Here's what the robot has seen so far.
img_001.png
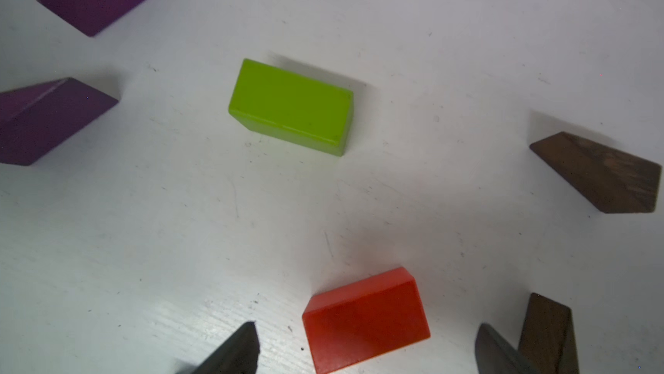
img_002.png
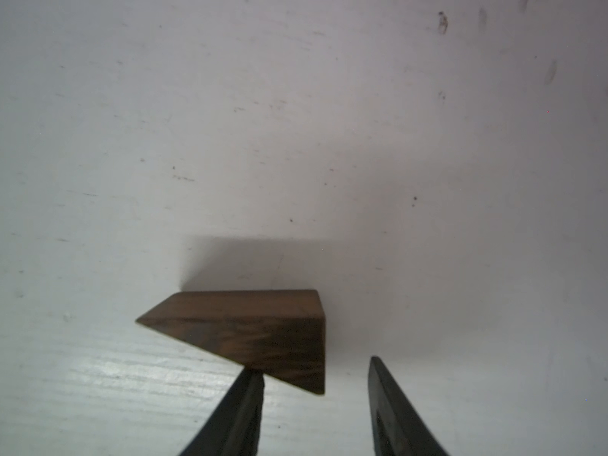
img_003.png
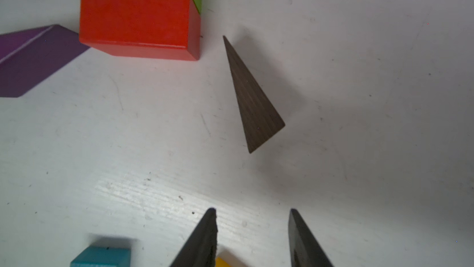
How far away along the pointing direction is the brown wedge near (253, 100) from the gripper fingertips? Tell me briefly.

About 4.7 cm, forward only.

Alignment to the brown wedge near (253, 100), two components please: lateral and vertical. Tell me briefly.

Adjust 0.2 cm to the right and 4.0 cm up.

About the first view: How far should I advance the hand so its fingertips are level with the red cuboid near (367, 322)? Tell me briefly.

2.6 cm or so.

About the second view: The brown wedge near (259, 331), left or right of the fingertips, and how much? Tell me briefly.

Probably 1.6 cm to the left.

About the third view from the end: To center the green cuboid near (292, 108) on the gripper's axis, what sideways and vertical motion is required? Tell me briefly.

Slide 3.6 cm to the left and 6.3 cm up.

